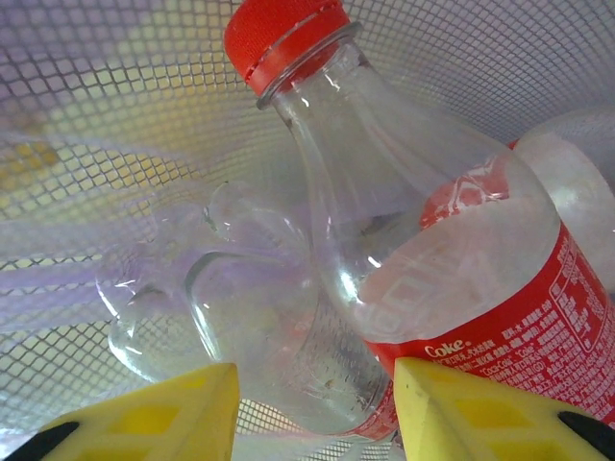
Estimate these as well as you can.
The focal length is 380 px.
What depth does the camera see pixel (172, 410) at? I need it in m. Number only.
0.070
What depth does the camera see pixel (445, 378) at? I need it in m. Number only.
0.077
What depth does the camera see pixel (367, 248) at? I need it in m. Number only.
0.085
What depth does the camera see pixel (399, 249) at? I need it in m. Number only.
0.082
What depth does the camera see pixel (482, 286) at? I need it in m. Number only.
0.075
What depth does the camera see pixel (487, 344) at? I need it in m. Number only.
0.075
